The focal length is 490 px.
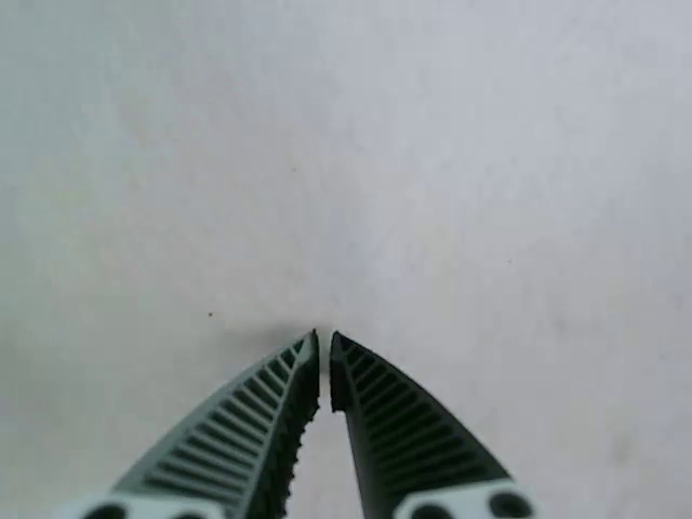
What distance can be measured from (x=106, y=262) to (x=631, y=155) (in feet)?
0.444

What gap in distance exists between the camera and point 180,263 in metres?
0.123

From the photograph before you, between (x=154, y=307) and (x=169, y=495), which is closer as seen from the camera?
(x=169, y=495)

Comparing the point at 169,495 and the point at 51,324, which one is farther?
the point at 51,324

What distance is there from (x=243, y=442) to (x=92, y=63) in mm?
93

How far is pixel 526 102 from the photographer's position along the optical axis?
12.1cm

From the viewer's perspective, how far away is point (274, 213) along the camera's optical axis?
12.2 centimetres

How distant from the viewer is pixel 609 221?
5.02 inches

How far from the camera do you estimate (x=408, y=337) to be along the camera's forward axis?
0.129 meters

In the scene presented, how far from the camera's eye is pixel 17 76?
0.114 m

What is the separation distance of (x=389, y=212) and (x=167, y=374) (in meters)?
0.071

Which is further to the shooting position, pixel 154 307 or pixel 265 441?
pixel 154 307

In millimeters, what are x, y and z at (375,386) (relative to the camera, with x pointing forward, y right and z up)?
(99, 6, -25)

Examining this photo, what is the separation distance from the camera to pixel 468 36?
118 mm

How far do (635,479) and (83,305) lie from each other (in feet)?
0.518

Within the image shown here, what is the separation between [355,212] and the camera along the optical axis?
12.3 centimetres

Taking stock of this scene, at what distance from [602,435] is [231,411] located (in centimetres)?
10.5

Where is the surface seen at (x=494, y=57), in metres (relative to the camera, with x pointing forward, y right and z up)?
(0.119, 0.036, 0.050)

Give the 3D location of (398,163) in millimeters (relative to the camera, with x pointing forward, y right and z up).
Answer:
(122, 13, 24)

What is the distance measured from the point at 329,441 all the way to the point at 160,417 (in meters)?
0.045

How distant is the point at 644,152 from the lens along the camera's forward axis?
4.93 inches
